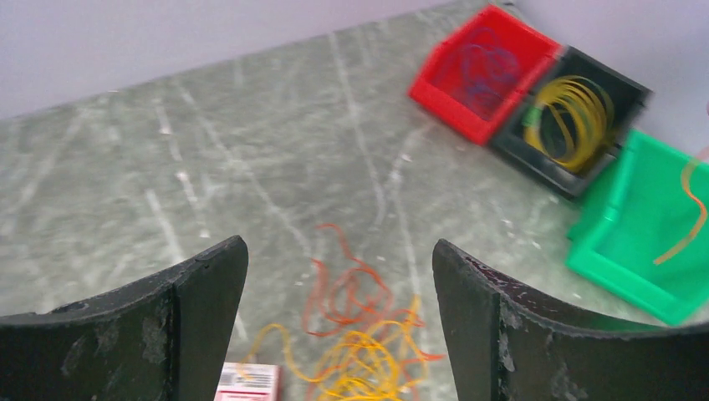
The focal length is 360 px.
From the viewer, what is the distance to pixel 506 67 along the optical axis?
51.7 centimetres

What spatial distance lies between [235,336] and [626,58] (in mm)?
677

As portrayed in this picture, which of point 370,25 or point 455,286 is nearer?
point 455,286

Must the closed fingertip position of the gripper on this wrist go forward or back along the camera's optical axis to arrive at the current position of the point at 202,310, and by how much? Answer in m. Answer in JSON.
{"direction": "back", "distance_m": 0.045}

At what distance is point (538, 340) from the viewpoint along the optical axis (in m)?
0.065

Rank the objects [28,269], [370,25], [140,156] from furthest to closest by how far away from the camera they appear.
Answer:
[370,25] → [140,156] → [28,269]

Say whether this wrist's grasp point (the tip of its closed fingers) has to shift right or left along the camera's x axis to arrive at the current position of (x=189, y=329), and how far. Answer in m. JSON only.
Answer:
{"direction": "left", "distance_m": 0.038}

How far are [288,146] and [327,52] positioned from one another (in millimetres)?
184

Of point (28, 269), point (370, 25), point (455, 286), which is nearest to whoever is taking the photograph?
point (455, 286)

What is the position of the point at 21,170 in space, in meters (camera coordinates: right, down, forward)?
(-0.382, -0.038, 0.411)

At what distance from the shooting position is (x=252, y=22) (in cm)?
49.4

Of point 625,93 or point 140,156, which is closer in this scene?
point 140,156

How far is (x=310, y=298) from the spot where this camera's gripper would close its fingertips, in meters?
0.242

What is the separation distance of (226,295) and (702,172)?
525mm

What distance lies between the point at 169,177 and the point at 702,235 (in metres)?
0.612

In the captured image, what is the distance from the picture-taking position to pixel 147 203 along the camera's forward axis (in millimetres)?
406

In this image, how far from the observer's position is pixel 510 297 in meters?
0.085

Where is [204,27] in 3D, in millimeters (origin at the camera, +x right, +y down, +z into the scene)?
(-195, -230, 467)

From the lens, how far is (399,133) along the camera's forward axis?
48.6cm

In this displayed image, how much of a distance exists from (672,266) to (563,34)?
16.98 inches

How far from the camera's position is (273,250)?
39.5cm

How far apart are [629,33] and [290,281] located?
611 millimetres

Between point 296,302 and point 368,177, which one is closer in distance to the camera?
point 296,302

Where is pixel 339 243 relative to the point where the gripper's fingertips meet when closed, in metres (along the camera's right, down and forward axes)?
(-0.010, 0.028, 0.256)

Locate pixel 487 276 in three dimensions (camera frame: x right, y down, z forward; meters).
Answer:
(0.037, 0.021, 0.100)

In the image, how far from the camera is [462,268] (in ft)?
0.357

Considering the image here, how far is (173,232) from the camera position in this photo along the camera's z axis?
393 mm
